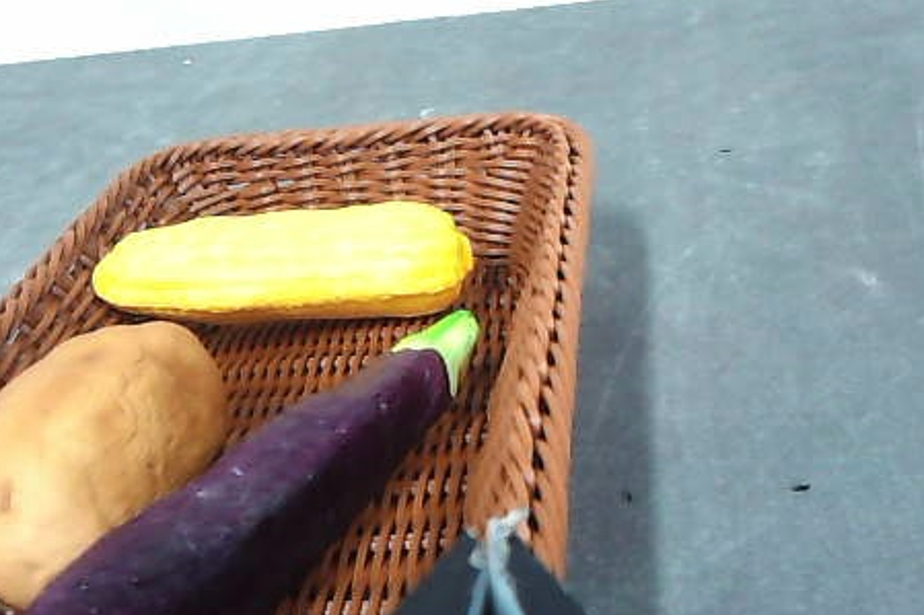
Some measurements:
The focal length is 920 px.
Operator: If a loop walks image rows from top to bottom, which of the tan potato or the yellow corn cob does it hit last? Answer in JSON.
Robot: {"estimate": "the tan potato"}
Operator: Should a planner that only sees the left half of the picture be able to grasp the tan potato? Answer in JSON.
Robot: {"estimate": "yes"}
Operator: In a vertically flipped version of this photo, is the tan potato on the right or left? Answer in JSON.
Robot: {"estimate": "left"}
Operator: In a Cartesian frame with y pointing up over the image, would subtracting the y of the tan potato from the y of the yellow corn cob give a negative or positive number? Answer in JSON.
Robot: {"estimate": "positive"}
